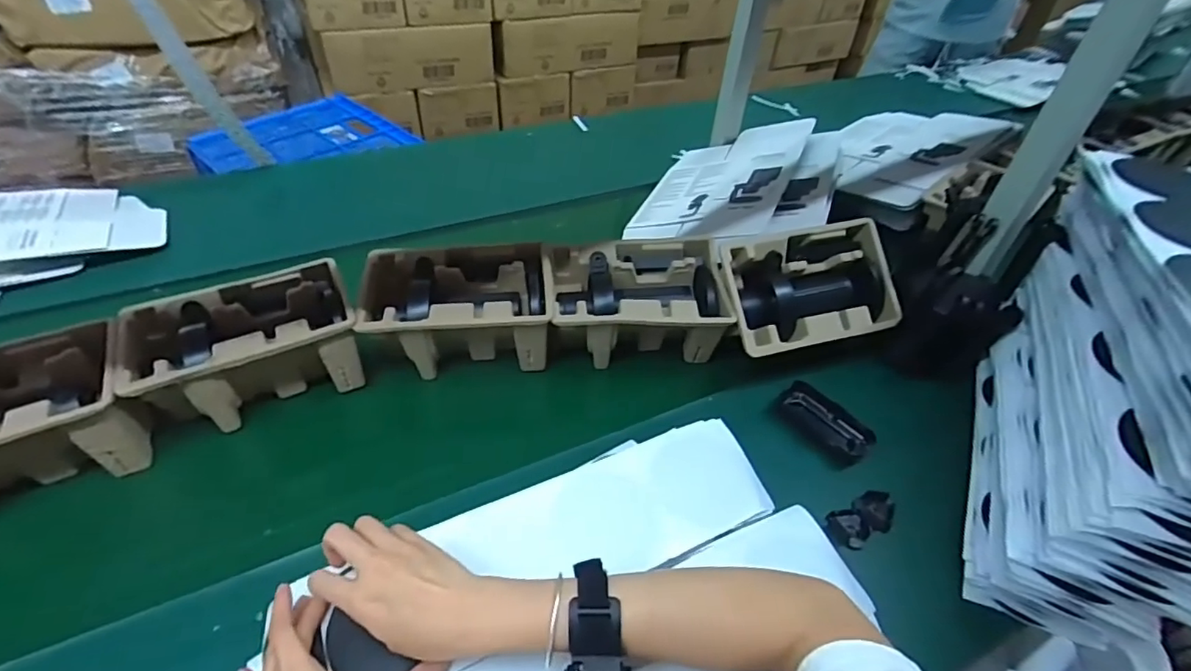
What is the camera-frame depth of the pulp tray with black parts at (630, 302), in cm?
71.9
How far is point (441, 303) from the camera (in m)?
0.640
